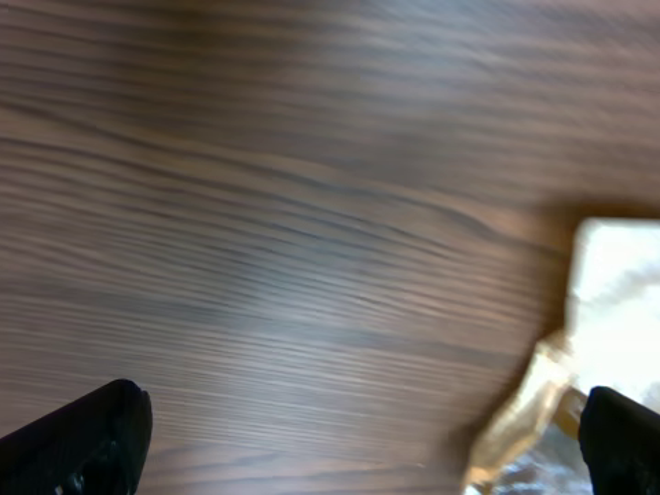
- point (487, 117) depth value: 16 cm
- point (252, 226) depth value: 18 cm
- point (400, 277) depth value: 19 cm
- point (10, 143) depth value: 16 cm
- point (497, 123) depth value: 16 cm
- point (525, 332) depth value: 21 cm
